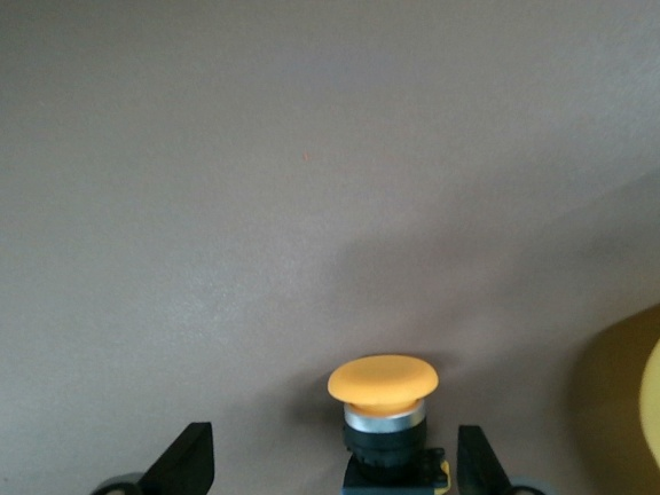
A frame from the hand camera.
How long is the yellow-orange cap @ (380, 384) physically in centimetres? Tell me briefly.
Physically, the yellow-orange cap @ (380, 384) is about 4 cm in length.

How far does the yellow-orange cap @ (380, 384) lie from the point of view of this shot in centimetres? Tell me briefly.
From the viewpoint of this photo, the yellow-orange cap @ (380, 384) is 15 cm away.

